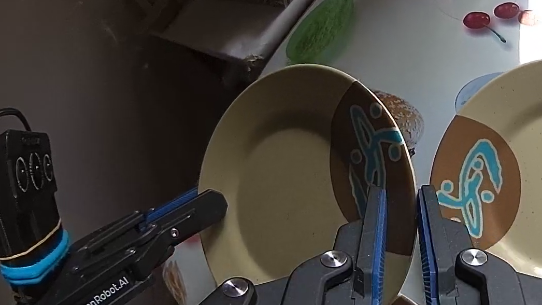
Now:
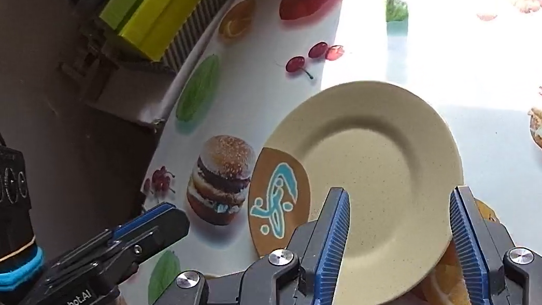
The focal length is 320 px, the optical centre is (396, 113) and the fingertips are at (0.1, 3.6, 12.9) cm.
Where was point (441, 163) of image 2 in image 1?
out of view
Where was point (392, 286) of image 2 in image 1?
out of view
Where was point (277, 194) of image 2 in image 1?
[474, 179]
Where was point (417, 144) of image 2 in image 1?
out of view
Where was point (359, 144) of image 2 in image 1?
out of view
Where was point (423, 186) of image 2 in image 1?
out of view
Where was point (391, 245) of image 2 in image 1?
out of view
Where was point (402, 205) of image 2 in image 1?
out of view
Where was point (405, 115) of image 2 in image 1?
out of view
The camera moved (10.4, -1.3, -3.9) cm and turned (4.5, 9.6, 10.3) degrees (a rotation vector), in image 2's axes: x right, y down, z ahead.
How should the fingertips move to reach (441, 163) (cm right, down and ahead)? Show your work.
In image 1: out of view, so can't triangulate
Estimated depth ≈ 17.6 cm
Right of the camera = (x − centre x) × depth / focal length = (441 − 396) × 17.6 / 320 = 2.5 cm
Down from the camera = (y − centre y) × depth / focal length = (163 − 113) × 17.6 / 320 = 2.8 cm
Offset = (right, down, depth) − fingertips = (2.5, 2.8, 17.6) − (0.1, 3.6, 12.9) = (2.4, -0.8, 4.7) cm
Would the fingertips close on that exact spot? no
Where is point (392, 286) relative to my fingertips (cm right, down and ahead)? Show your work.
In image 1: out of view, so can't triangulate
Estimated depth ≈ 15.2 cm
Right of the camera ≈ -0.2 cm
Down from the camera ≈ 9.2 cm
Offset = (right, down, depth) − fingertips = (-0.2, 9.2, 15.2) − (0.1, 3.6, 12.9) = (-0.3, 5.6, 2.3) cm
Would the fingertips close on that exact spot? no
